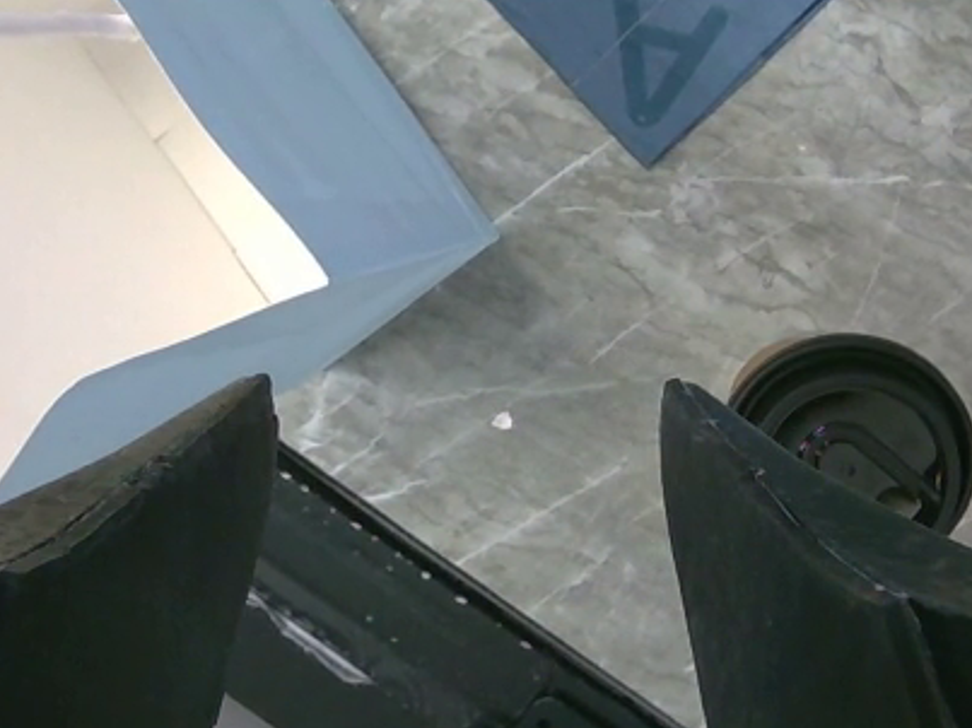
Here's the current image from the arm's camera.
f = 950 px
If a left-to-right scan line sweeps across the photo, does it pass the gripper after or before the lid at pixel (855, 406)?
A) before
B) after
A
When the gripper slides sideways to push the lid, which side of the gripper trails, right or left, from the camera's view?
A) right
B) left
B
